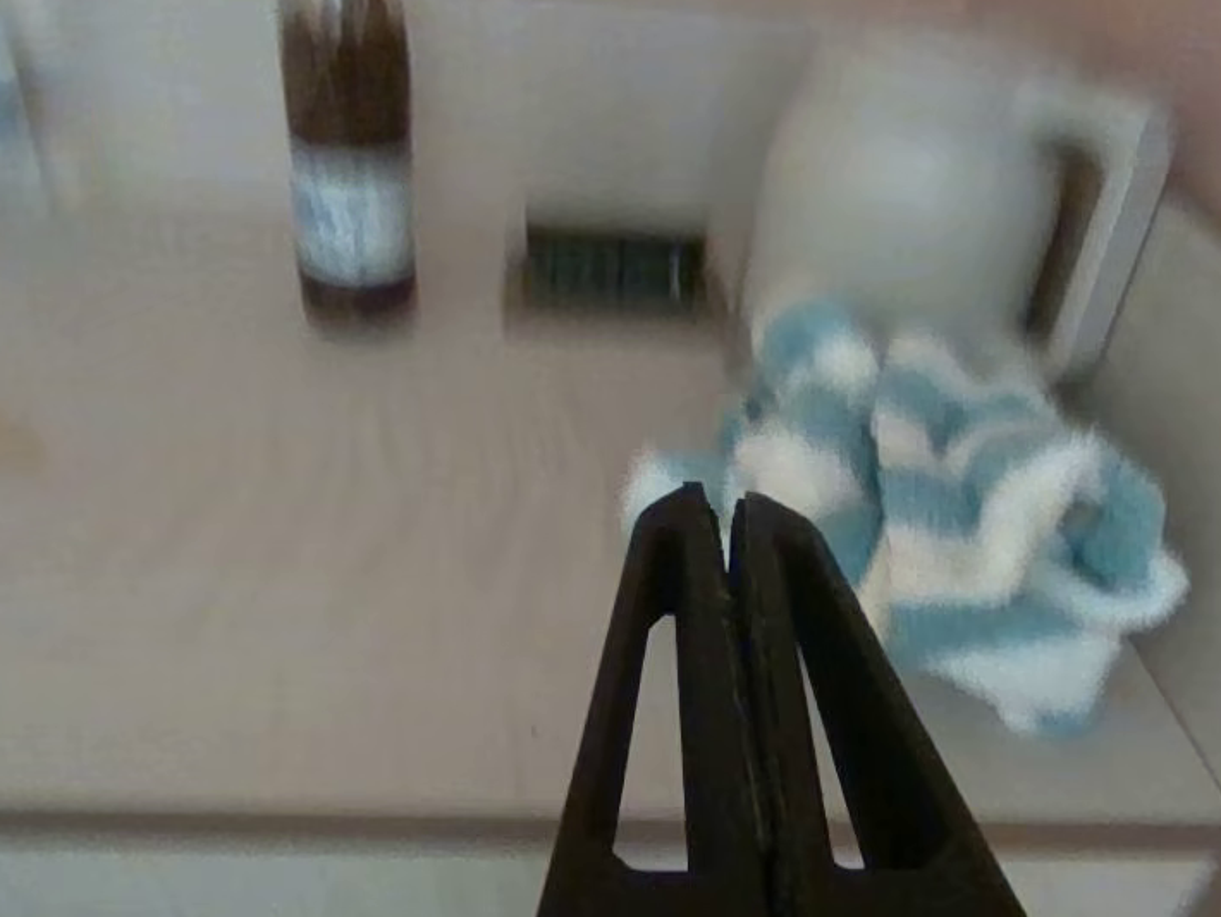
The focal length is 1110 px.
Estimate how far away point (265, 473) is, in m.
0.498
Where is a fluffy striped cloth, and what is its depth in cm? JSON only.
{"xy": [981, 510], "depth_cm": 36.2}
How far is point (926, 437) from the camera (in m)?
0.388
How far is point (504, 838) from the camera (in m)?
0.365
